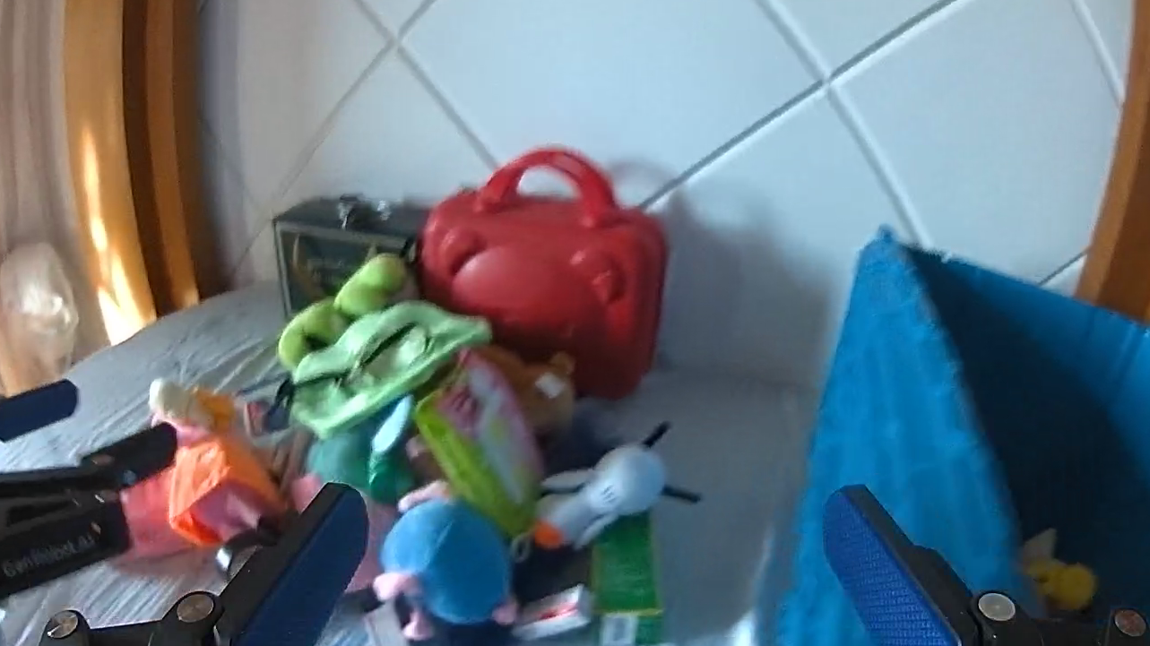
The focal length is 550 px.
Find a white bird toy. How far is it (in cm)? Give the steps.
Position in the image: (617, 486)
Opposite edges: (536, 521), (664, 468)
Size in pixels = sqrt((664 - 536)^2 + (521 - 468)^2) = 139 px
Actual size ≈ 11.6 cm
Distance = focal length * actual size / size in pixels = 550 * 11.6 / 139 = 45.9 cm
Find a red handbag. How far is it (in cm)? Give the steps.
Position in the image: (549, 271)
Opposite edges: (453, 196), (658, 322)
Size in pixels = sqrt((658 - 453)^2 + (322 - 196)^2) = 241 px
Actual size ≈ 28.7 cm
Distance = focal length * actual size / size in pixels = 550 * 28.7 / 241 = 65.5 cm
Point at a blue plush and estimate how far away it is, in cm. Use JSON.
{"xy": [451, 567], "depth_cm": 36.4}
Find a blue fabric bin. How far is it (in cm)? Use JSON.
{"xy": [1011, 478], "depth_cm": 49.9}
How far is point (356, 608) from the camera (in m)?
0.394
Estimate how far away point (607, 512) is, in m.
0.442
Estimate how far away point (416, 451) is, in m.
0.466
